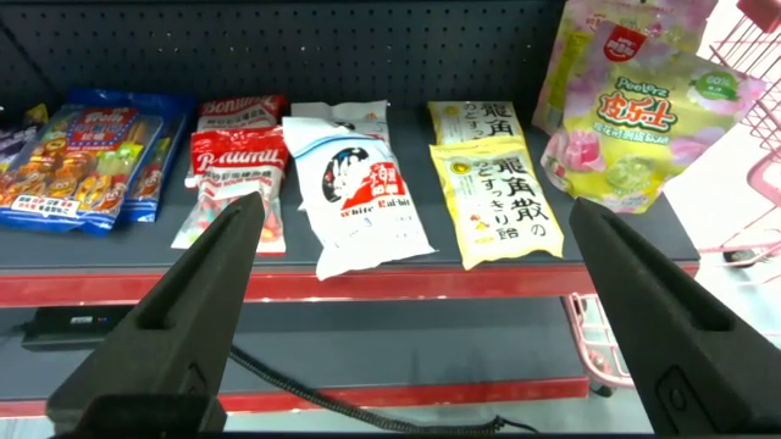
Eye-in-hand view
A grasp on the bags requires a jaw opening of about 116 mm.
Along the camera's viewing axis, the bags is 455 mm out.
